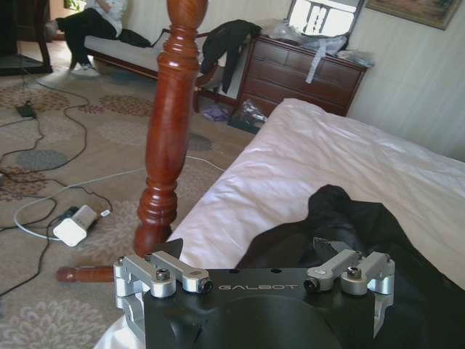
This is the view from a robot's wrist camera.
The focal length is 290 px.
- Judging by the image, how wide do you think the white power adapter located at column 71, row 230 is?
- Approx. 9.0 centimeters
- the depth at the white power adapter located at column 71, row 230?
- Approx. 111.4 centimeters
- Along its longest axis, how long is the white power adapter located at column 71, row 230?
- Approx. 16.9 centimeters
